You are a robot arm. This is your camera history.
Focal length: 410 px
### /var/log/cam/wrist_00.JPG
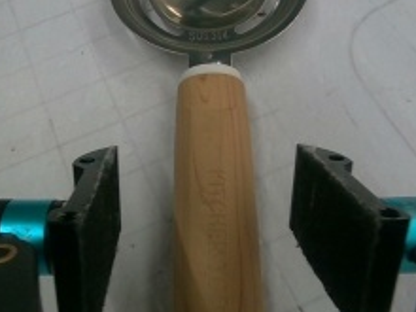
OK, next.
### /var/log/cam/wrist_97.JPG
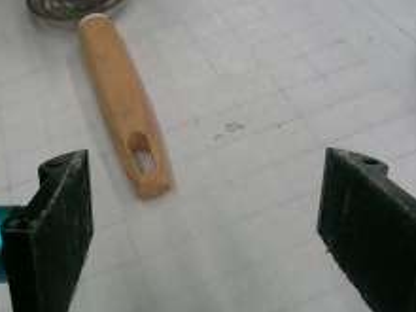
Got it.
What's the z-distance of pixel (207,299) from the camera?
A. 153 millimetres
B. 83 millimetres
A
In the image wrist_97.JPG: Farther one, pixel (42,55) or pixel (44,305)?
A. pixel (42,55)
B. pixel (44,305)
A
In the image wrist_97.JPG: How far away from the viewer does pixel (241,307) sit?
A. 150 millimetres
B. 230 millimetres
A
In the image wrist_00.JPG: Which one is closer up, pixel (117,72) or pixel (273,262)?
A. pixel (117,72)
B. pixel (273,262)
B
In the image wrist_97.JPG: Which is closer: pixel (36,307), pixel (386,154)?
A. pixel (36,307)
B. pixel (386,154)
A
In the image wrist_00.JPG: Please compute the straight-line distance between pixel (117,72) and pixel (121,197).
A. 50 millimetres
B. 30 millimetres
A
